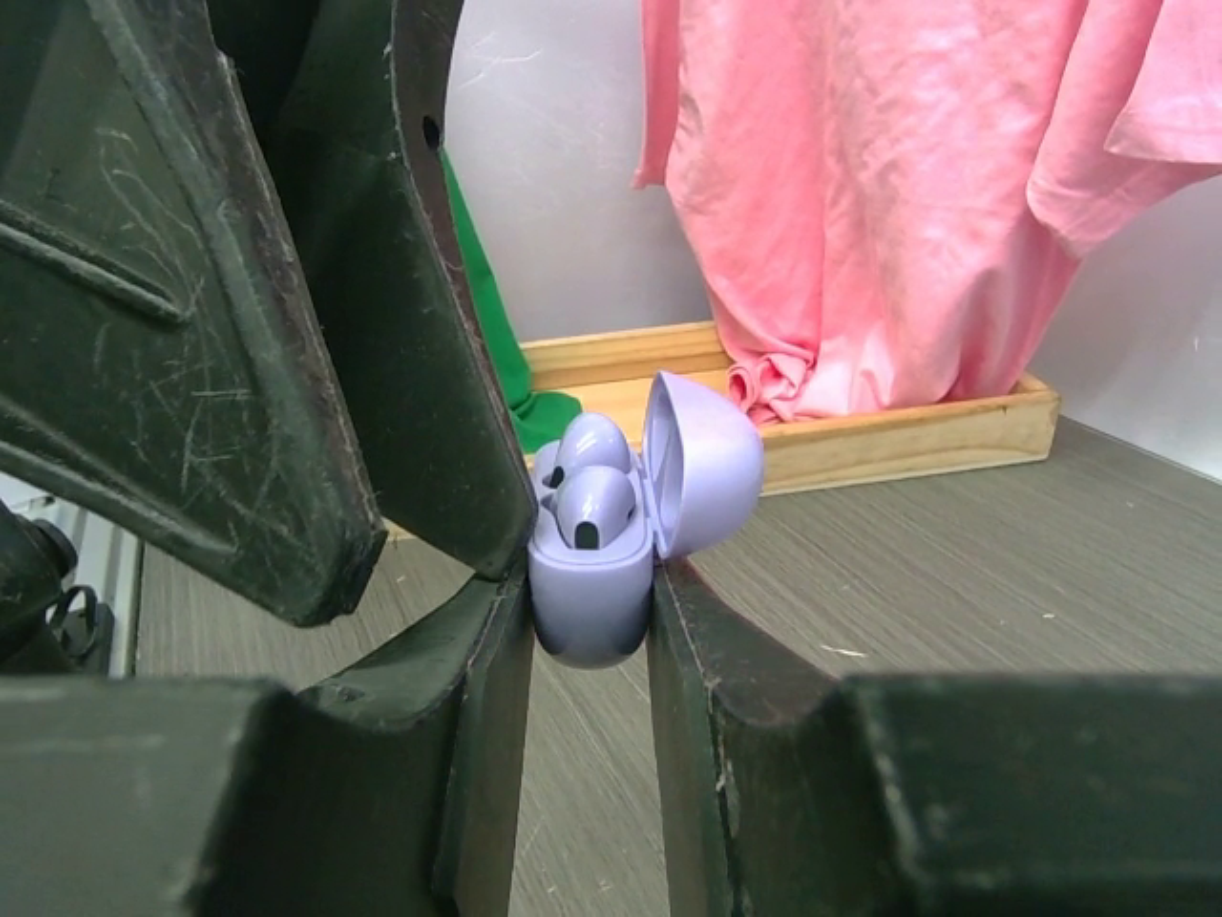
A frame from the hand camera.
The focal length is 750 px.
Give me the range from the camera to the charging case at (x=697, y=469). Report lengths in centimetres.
The camera is separated from the charging case at (x=697, y=469) by 11.2 cm.
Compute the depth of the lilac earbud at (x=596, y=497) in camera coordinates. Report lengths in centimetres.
Looking through the camera, the lilac earbud at (x=596, y=497) is about 11.8 cm away.
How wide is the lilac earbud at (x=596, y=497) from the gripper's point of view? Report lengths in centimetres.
The real width of the lilac earbud at (x=596, y=497) is roughly 1.3 cm.
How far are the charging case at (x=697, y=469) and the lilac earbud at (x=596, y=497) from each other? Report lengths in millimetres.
A string stretched from the charging case at (x=697, y=469) to the lilac earbud at (x=596, y=497) would measure 17 mm.
